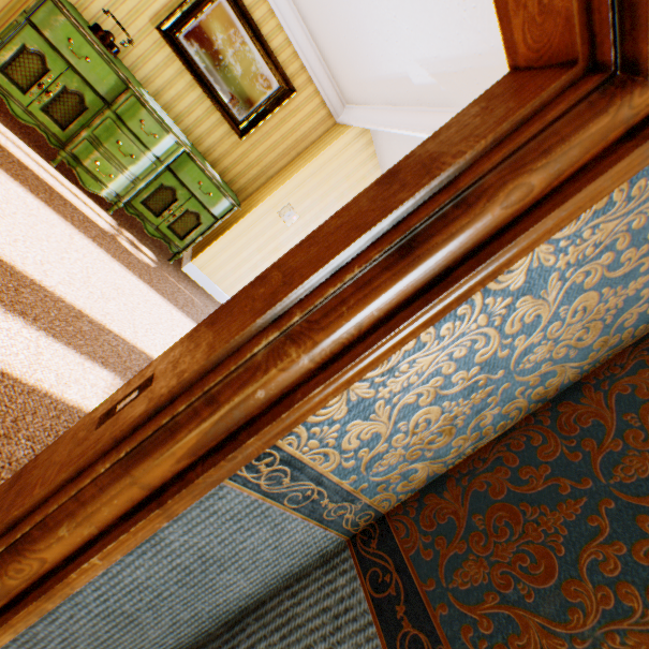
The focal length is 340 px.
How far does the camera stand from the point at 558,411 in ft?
3.65

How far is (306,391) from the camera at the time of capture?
2.38 ft

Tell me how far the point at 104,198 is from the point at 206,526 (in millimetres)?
4476

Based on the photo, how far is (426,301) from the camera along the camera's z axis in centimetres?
68

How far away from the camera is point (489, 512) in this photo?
3.46 feet

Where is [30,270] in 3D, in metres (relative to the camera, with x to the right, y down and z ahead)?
(-2.04, -0.37, 2.42)

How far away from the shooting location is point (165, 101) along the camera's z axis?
4319mm

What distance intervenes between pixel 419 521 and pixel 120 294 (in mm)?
3098

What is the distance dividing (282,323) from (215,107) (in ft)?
16.1

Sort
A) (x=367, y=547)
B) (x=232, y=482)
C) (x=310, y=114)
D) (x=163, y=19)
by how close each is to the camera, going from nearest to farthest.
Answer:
(x=232, y=482), (x=367, y=547), (x=163, y=19), (x=310, y=114)

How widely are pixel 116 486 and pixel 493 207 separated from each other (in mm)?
969

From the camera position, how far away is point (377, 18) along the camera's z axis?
2.81 metres

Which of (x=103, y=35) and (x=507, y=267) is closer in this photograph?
(x=507, y=267)

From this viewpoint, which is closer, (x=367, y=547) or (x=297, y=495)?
(x=297, y=495)

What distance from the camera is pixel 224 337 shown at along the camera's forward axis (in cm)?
75

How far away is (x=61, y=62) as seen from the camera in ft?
10.9

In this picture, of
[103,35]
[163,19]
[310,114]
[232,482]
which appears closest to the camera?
[232,482]

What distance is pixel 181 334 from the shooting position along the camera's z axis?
3.62 metres

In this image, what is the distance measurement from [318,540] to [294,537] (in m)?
0.10

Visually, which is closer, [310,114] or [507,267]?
[507,267]

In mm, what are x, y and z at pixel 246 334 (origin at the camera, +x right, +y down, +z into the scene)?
(-163, 20, 724)

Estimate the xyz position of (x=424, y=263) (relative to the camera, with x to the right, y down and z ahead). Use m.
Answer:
(0.20, -0.12, 0.67)

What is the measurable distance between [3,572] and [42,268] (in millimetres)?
2384
